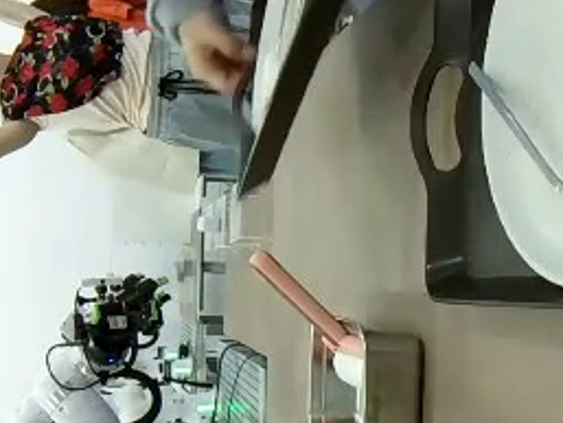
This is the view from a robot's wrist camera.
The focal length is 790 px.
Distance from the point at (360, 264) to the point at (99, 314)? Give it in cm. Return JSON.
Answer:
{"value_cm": 63.3}
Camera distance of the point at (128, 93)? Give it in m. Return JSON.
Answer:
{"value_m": 1.946}
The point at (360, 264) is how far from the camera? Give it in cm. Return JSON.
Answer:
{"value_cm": 84.7}
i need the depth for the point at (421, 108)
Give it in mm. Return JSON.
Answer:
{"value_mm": 633}
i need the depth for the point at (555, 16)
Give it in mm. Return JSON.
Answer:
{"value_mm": 461}
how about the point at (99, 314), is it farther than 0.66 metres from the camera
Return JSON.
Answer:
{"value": true}
